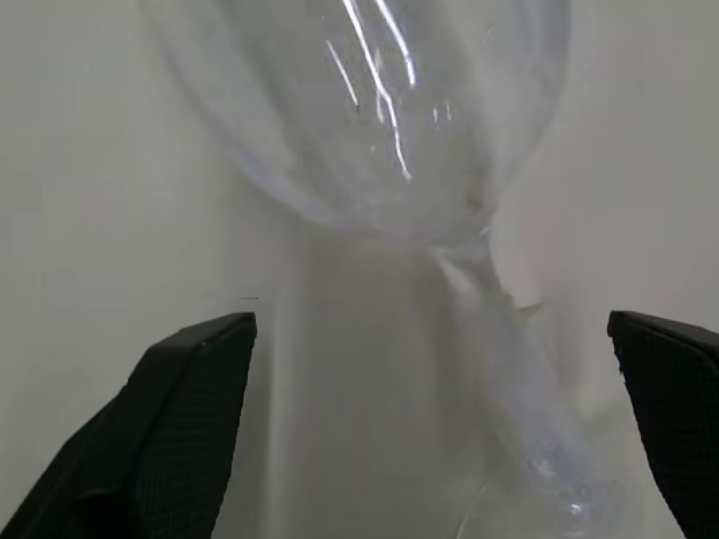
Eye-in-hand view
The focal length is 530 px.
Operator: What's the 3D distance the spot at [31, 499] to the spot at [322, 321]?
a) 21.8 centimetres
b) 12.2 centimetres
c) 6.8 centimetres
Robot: c
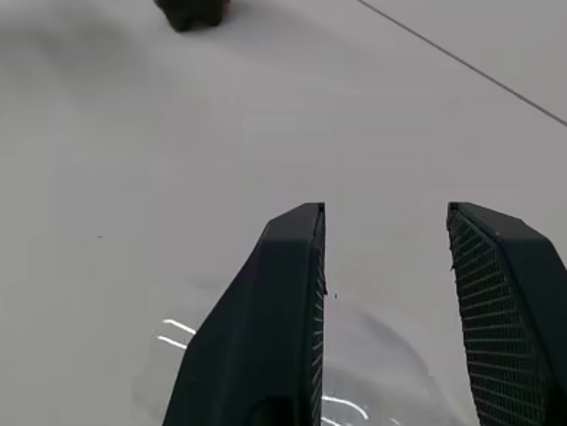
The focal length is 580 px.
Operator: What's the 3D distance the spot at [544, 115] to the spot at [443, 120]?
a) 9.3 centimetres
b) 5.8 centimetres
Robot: b
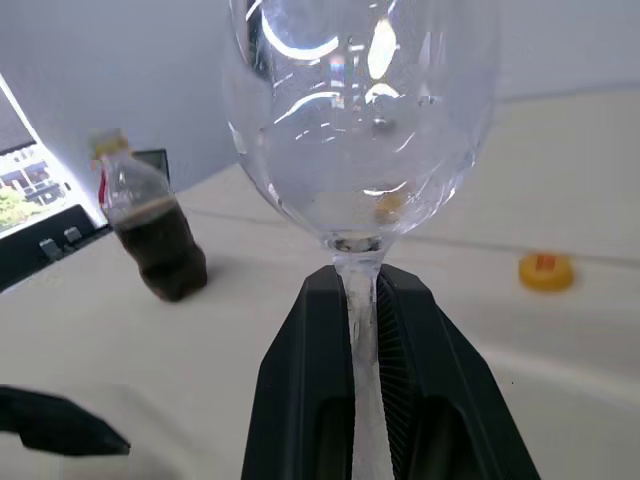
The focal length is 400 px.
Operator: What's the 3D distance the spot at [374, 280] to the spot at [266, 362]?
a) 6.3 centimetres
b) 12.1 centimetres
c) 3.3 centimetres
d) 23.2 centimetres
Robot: c
